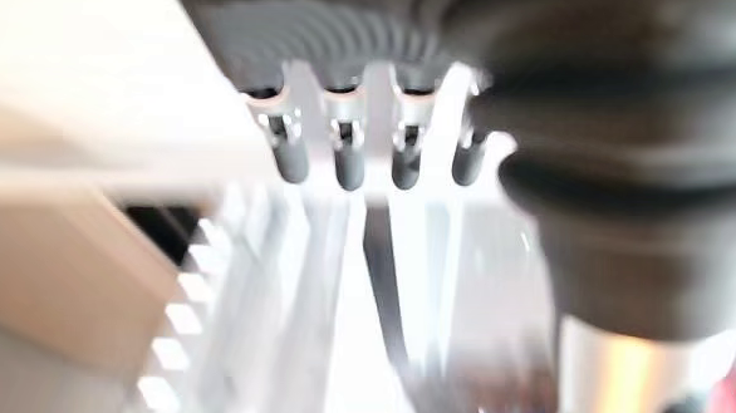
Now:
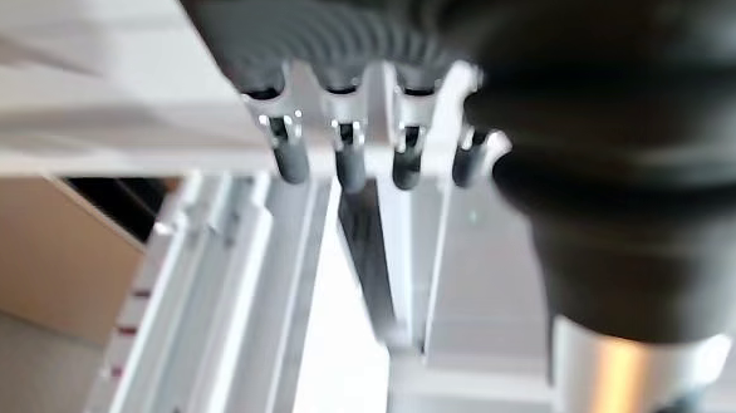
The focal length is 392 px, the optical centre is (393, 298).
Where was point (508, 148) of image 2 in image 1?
on the gripper
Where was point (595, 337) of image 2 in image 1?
on the gripper
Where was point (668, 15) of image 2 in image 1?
on the gripper
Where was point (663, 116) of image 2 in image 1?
on the gripper
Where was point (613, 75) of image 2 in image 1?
on the gripper
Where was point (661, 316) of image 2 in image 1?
on the gripper
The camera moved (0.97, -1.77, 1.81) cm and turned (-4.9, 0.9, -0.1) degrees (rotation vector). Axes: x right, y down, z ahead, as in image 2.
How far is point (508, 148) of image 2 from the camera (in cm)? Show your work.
In image 1: it moves with the camera, so can't triangulate
Depth ≈ 6.5 cm
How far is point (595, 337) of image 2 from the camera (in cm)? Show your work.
In image 1: it moves with the camera, so can't triangulate
Depth ≈ 7.3 cm
